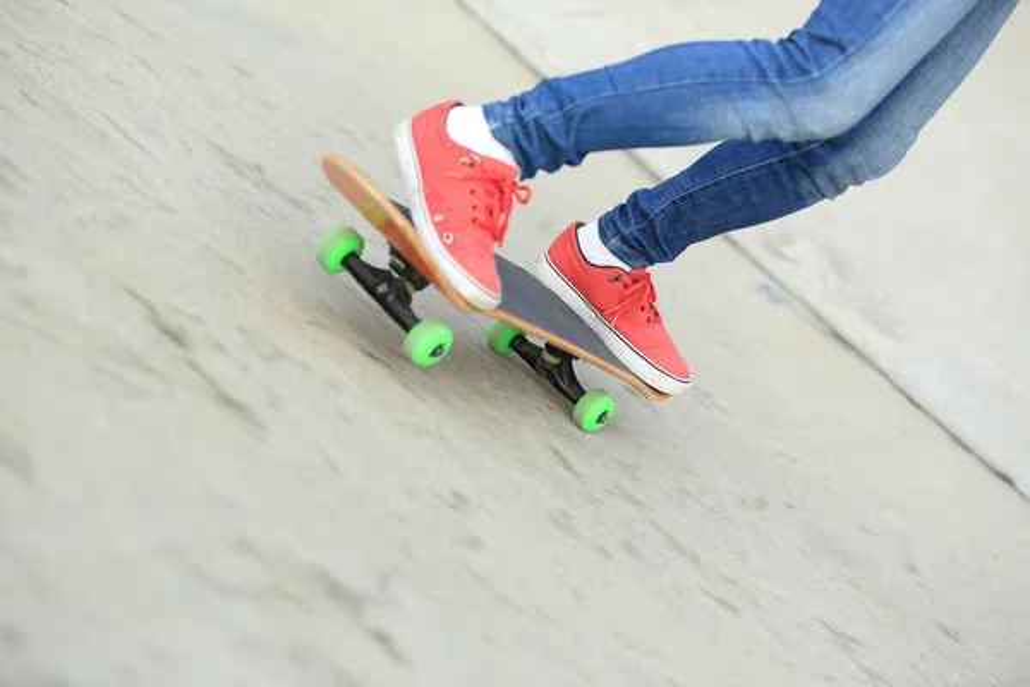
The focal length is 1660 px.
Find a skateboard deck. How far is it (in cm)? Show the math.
Pixel: (515, 280)
Endpoints: (323, 170), (666, 397)
Apparent size = sqrt((666 - 323)^2 + (397 - 170)^2) = 411 px
True size ≈ 50.9 cm
Distance = focal length * true size / apparent size = 1660 * 50.9 / 411 = 205.6 cm
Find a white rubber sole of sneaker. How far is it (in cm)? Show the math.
Pixel: (428, 227)
Endpoints: (393, 129), (481, 310)
Apparent size = sqrt((481 - 393)^2 + (310 - 129)^2) = 201 px
True size ≈ 23.5 cm
Distance = focal length * true size / apparent size = 1660 * 23.5 / 201 = 194.1 cm
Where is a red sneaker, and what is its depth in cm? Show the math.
Pixel: (457, 203)
Endpoints: (424, 112), (495, 306)
Apparent size = sqrt((495 - 424)^2 + (306 - 112)^2) = 207 px
True size ≈ 24.5 cm
Distance = focal length * true size / apparent size = 1660 * 24.5 / 207 = 196.5 cm
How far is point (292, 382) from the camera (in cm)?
185.7
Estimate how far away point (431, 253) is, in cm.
194.1
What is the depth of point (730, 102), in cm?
191.8
